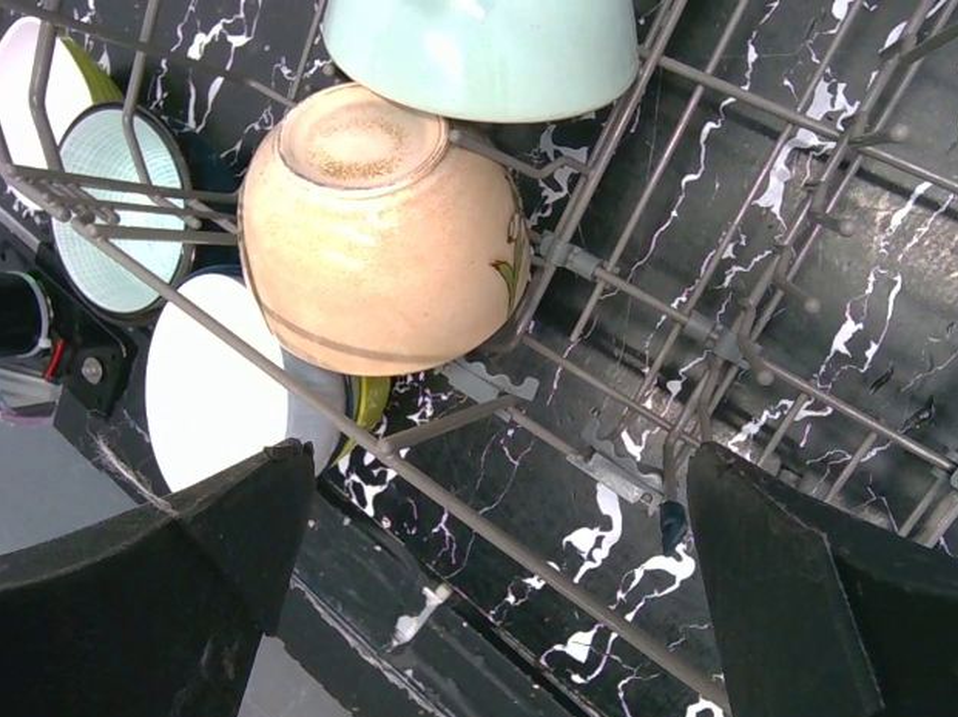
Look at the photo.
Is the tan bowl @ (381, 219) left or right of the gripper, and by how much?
It's 39 mm left.
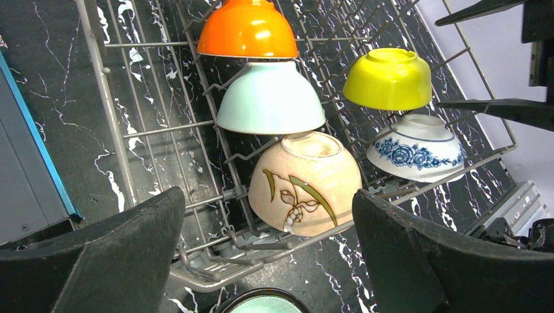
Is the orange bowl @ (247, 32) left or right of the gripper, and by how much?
It's 23 mm left.
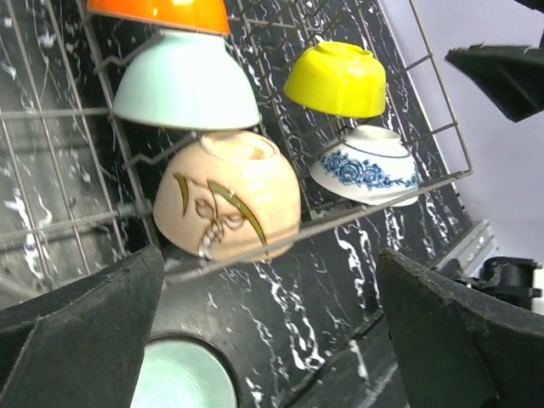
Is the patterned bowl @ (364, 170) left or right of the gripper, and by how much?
It's 88 mm right.
